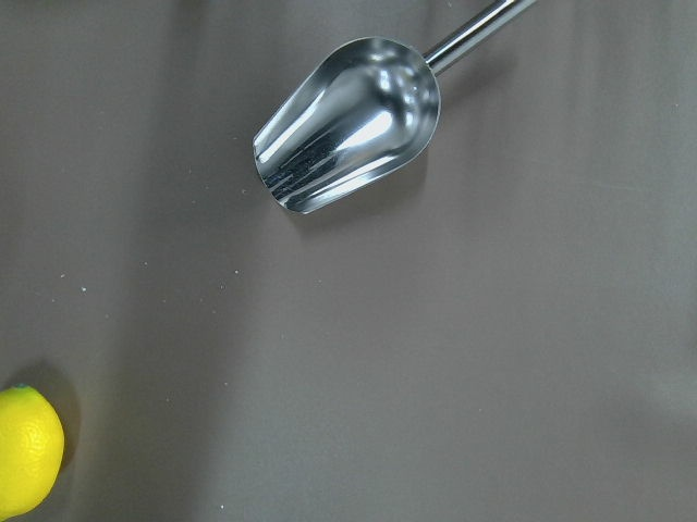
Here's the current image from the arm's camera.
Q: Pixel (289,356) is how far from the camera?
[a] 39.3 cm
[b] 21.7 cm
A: [a] 39.3 cm
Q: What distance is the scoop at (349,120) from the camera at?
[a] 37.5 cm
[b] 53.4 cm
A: [a] 37.5 cm
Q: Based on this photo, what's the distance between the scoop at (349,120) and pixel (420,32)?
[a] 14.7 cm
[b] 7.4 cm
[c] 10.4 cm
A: [c] 10.4 cm
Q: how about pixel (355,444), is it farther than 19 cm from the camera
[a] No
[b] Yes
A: [b] Yes
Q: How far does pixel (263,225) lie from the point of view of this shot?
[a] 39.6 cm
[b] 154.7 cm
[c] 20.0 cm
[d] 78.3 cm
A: [a] 39.6 cm
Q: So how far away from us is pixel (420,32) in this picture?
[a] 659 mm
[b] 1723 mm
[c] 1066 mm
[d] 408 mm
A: [d] 408 mm
